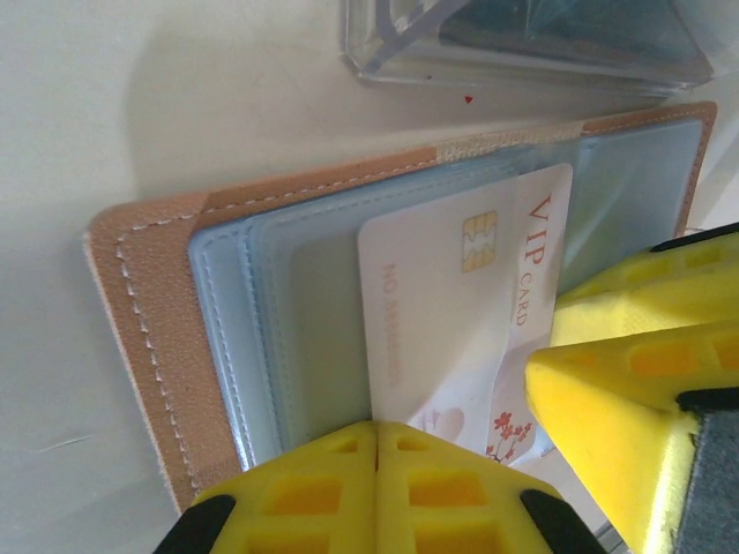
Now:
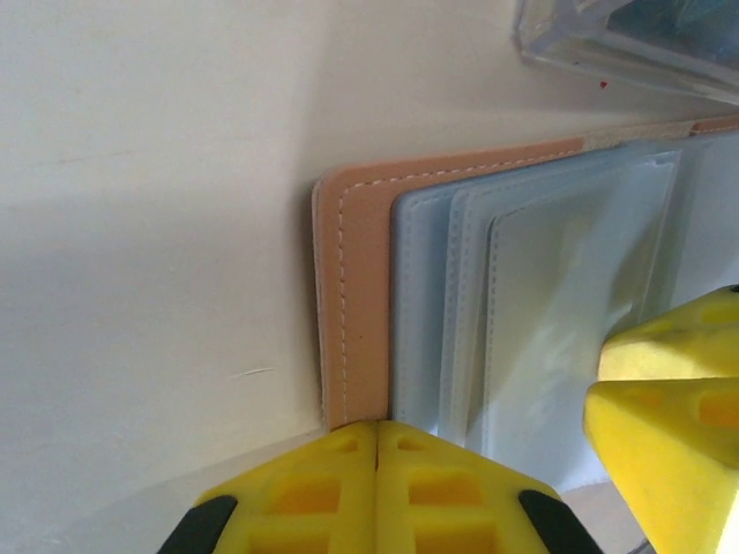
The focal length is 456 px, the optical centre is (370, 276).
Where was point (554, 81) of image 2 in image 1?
[404, 100]
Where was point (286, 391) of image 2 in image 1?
[117, 456]
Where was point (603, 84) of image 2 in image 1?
[468, 98]
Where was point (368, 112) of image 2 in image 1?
[159, 159]
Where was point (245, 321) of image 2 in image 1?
[43, 393]
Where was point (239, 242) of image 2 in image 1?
[14, 315]
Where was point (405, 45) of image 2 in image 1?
[194, 81]
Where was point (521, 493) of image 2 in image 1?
on the gripper
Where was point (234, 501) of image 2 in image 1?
on the gripper
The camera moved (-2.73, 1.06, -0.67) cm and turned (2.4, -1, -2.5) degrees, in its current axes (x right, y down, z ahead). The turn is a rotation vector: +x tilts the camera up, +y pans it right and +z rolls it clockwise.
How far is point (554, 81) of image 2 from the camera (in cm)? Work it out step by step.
Same point in image 1: (404, 100)
Lens distortion: small
Corrected for the turn = (404, 100) rotated by (-2.4, 1, 2.5) degrees = (419, 123)
Parallax in x = 419 - 554 = -135 px
Pixels from centre = 419 - 370 = 49 px
Depth = (focal length * move right - pixels from centre * move ahead) / parallax = (456 * (-2.73) - 49 * (-0.67)) / (-135) = (-1244.88 - (-32.83)) / (-135) = -1212.05 / (-135) = 9.0 cm
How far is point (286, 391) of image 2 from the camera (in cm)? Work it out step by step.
Same point in image 1: (117, 456)
Lens distortion: small
Corrected for the turn = (117, 456) rotated by (-2.4, 1, 2.5) degrees = (115, 465)
Parallax in x = 115 - 286 = -171 px
Pixels from centre = 115 - 370 = -255 px
Depth = (focal length * move right - pixels from centre * move ahead) / parallax = (456 * (-2.73) - (-255) * (-0.67)) / (-171) = (-1244.88 - 170.85) / (-171) = -1415.73 / (-171) = 8.3 cm
